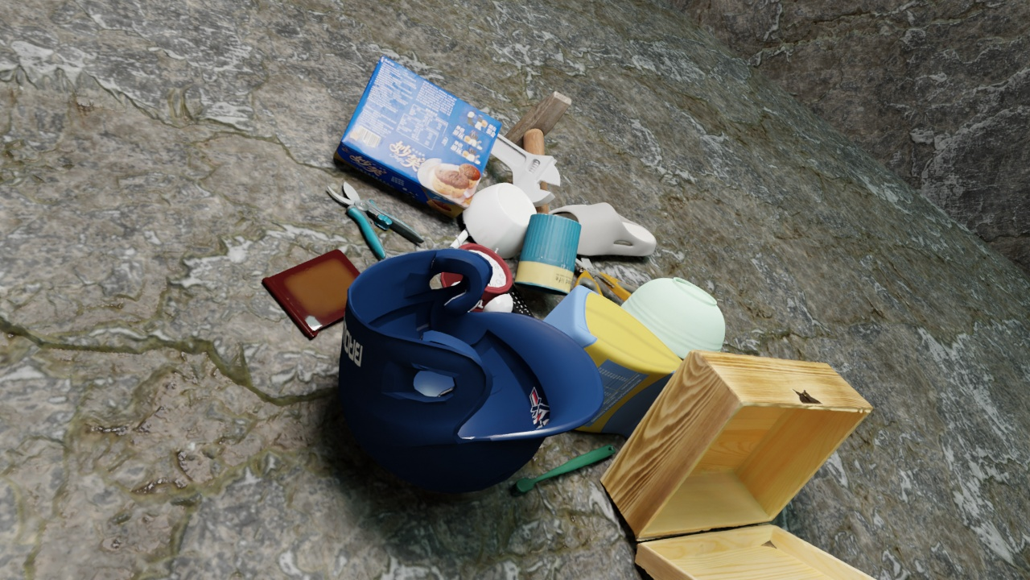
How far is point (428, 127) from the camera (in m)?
1.062
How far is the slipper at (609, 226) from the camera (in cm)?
128.6
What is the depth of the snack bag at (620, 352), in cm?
95.5
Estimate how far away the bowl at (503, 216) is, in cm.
113.4
